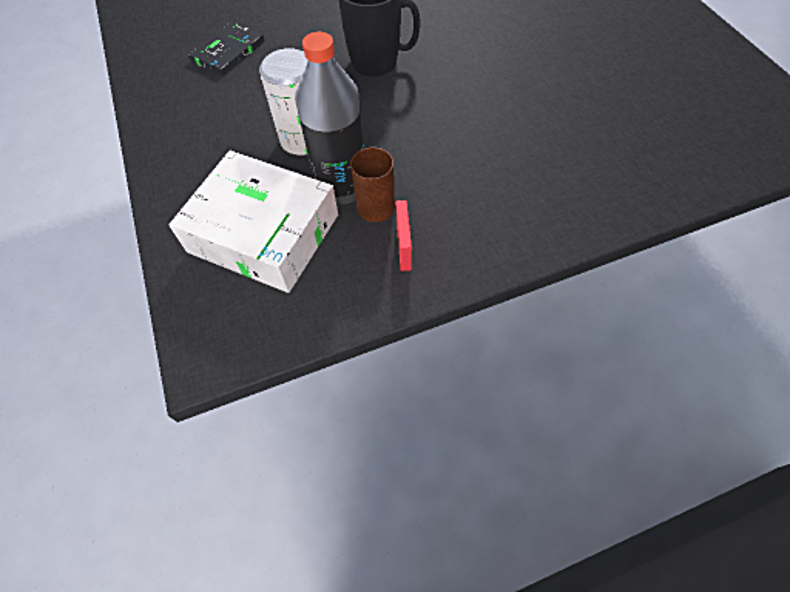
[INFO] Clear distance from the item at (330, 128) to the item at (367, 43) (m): 0.175
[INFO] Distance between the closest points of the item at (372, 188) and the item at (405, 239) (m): 0.017
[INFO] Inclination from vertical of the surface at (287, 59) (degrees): 90
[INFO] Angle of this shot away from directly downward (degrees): 29
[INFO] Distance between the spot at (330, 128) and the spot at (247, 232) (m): 0.147
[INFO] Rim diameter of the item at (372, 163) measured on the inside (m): 0.047
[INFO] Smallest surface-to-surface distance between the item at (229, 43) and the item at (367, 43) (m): 0.149
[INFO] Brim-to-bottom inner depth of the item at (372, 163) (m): 0.076
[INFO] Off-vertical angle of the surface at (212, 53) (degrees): 90
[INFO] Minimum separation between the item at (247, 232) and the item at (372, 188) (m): 0.025
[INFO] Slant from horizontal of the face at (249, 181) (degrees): 0
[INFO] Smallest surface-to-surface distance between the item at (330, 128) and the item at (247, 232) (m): 0.013
